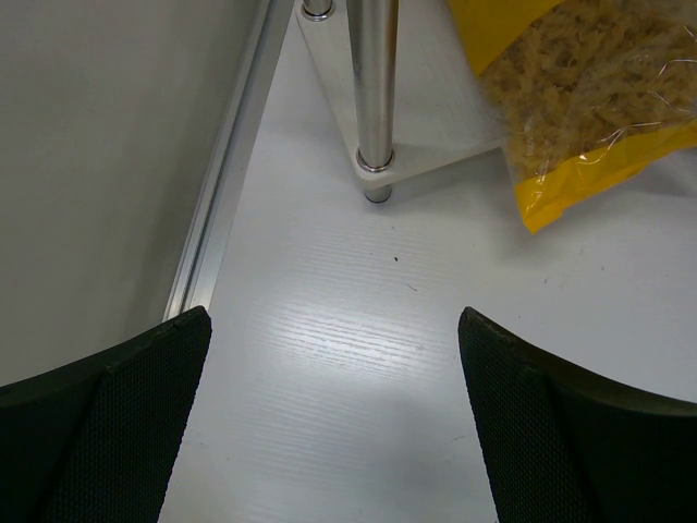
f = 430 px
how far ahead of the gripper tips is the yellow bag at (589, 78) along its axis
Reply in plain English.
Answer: Looking down the gripper's axis, the fingertips are behind the yellow bag by 206 millimetres.
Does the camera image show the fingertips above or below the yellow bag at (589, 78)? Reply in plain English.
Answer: In the camera image, the fingertips are below the yellow bag at (589, 78).
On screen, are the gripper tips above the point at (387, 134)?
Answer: No.
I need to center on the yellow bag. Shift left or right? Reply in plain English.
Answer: The yellow bag lies to the gripper's right.
